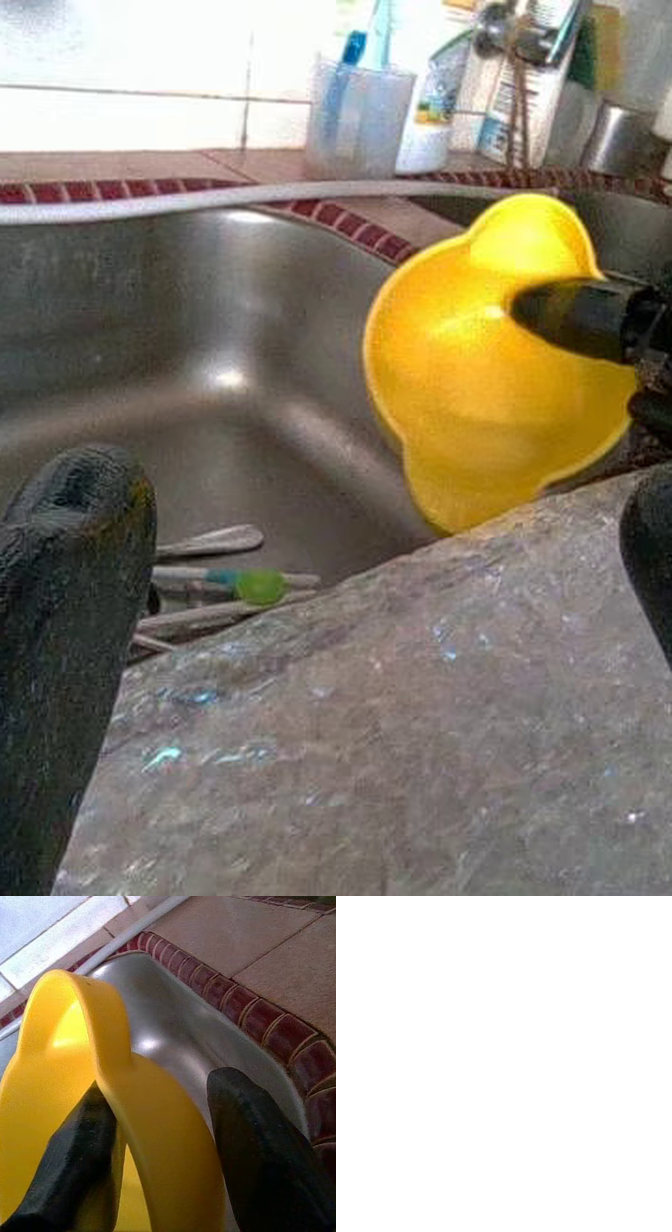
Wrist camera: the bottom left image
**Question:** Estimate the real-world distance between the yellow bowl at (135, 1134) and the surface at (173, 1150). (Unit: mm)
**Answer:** 11 mm.

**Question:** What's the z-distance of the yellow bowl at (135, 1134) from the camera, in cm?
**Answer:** 6.3 cm.

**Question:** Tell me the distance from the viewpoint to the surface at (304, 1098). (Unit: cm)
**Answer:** 10.8 cm.

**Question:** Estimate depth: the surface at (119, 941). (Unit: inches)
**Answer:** 10.8 in.

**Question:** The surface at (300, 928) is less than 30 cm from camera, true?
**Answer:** Yes.

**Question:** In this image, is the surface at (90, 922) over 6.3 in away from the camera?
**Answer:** Yes.

